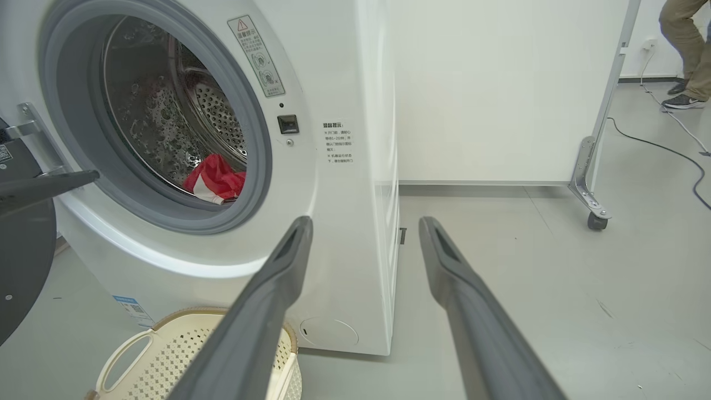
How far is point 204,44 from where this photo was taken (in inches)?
10.22

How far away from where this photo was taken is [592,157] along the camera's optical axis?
768mm

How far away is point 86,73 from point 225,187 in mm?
229

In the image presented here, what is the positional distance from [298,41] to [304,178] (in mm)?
142

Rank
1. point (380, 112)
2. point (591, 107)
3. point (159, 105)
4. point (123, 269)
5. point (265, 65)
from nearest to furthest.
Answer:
point (265, 65)
point (380, 112)
point (123, 269)
point (159, 105)
point (591, 107)

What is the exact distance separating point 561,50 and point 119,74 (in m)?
0.917

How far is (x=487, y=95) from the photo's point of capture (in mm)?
735

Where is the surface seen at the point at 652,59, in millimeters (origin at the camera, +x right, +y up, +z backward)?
(2354, 1075, -2011)

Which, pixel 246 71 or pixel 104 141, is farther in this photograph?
pixel 104 141

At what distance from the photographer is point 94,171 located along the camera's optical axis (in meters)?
0.369

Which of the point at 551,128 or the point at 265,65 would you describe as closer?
the point at 265,65

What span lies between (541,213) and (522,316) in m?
0.406

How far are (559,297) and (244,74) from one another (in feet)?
2.318

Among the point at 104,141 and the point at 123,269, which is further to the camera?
the point at 123,269

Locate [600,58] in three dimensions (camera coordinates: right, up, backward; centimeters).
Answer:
(59.8, 33.4, -63.6)

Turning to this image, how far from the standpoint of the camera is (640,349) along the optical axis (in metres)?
0.454

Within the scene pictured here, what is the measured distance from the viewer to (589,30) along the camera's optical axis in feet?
2.007

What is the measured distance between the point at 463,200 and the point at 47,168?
97.6cm

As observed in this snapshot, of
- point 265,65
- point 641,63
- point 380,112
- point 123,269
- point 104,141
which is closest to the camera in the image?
point 265,65

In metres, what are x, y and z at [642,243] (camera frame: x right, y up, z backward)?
(0.741, -0.120, -0.667)

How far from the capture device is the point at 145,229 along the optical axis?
16.69 inches

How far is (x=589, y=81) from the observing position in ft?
2.194

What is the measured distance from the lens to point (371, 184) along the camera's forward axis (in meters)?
0.296
